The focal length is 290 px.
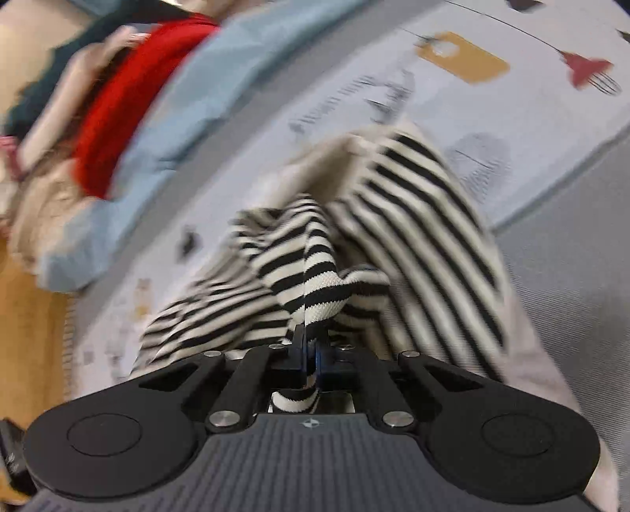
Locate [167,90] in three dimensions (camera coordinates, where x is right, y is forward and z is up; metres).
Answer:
(-0.325, 0.513, 0.384)

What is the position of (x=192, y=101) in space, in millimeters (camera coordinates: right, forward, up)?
(-259, 523, 345)

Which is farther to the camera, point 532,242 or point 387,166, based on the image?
point 387,166

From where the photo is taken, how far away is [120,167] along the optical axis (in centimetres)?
63.5

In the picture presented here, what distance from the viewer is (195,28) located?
514mm

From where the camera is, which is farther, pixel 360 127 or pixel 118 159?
pixel 118 159

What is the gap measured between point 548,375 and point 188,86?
0.711 metres

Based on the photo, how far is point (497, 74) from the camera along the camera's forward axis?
201mm

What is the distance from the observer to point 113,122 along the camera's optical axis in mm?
534

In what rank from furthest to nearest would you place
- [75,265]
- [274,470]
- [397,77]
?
[75,265], [397,77], [274,470]

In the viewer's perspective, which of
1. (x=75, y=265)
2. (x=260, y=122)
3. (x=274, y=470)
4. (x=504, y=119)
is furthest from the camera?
(x=75, y=265)

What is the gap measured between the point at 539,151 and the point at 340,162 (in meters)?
0.179

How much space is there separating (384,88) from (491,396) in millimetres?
326

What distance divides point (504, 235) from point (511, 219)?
0.013m

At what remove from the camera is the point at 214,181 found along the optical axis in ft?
1.476

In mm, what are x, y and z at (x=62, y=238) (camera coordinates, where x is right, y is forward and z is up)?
(-796, 679, 78)

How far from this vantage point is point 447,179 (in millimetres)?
200

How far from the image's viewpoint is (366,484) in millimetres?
38

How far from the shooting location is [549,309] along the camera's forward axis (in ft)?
0.457

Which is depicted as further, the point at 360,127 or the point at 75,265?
the point at 75,265

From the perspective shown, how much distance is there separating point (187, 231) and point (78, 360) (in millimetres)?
786

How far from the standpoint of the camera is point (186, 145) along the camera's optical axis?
0.563 metres

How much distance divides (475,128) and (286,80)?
0.345 metres
